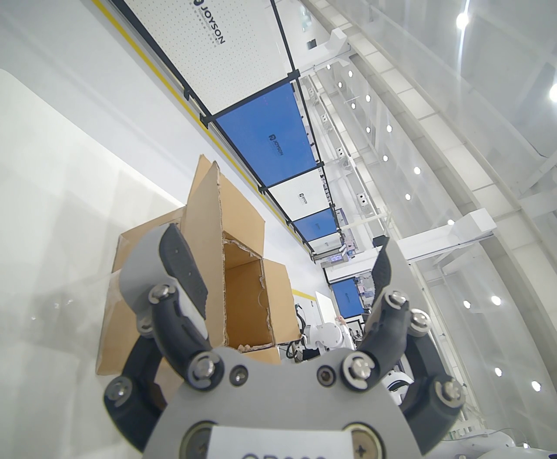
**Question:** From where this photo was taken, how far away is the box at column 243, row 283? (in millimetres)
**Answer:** 617 mm

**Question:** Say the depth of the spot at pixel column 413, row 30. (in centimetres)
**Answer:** 494.7 cm

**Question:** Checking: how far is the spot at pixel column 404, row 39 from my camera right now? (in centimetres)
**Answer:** 534.5 cm

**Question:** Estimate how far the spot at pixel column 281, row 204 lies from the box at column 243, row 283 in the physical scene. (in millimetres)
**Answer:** 3313 mm

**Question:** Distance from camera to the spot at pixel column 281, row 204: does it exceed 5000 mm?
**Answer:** no

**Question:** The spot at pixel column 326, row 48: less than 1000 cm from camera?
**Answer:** yes

